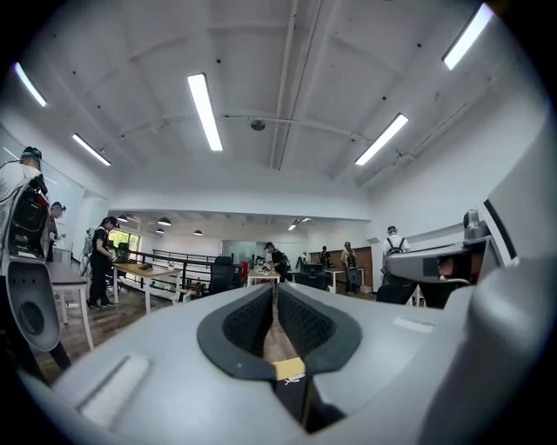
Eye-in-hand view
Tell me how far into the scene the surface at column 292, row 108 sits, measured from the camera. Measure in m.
1.800 metres
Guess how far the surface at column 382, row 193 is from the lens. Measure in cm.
317.8 centimetres
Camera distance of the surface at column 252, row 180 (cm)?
326.2 centimetres
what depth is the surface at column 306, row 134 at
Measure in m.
2.470 metres
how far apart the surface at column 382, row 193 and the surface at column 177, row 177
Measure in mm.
5831 millimetres
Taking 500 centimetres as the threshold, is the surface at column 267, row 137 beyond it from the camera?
No
